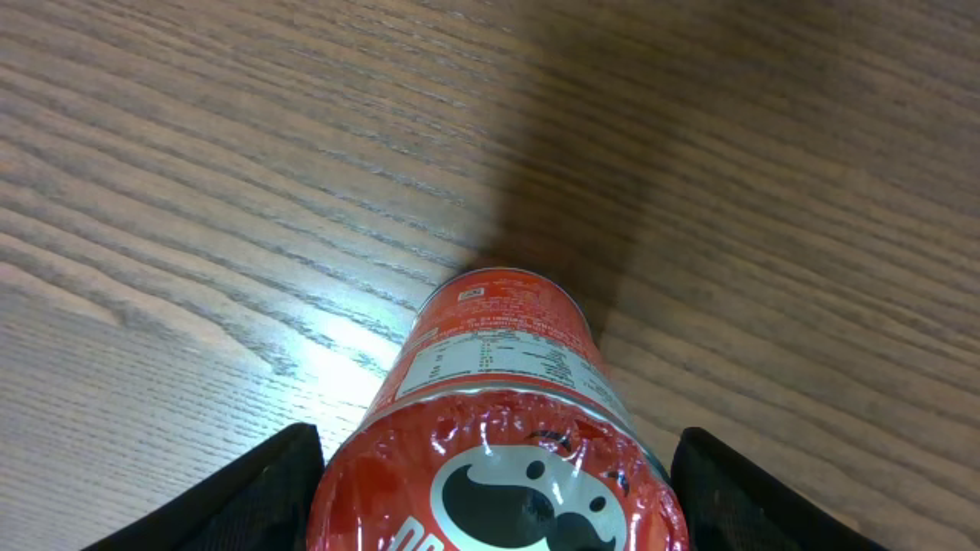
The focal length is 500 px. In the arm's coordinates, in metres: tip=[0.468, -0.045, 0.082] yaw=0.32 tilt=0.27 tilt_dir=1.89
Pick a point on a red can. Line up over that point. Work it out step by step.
Red can: pixel (495, 461)
Going straight down, the gripper lands at: (488, 452)
Error right in the image ≈ 0.001 m
Error up in the image ≈ 0.003 m
Image right, in the arm's axes = (cos(yaw), sin(yaw)) = (cos(0.32), sin(0.32)) = (0.949, 0.315)
Image up, in the arm's axes = (-sin(yaw), cos(yaw)) = (-0.315, 0.949)
Move = error right · image right + error up · image up = 0.001 · (0.949, 0.315) + 0.003 · (-0.315, 0.949) = (0.000, 0.003) m
Goal = tip + move = (0.468, -0.045) + (0.000, 0.003) = (0.468, -0.042) m
Distance to move = √(0.000² + 0.003²) = 0.003 m
Lined up already (within 0.02 m)? 0.003 < 0.02, so yes
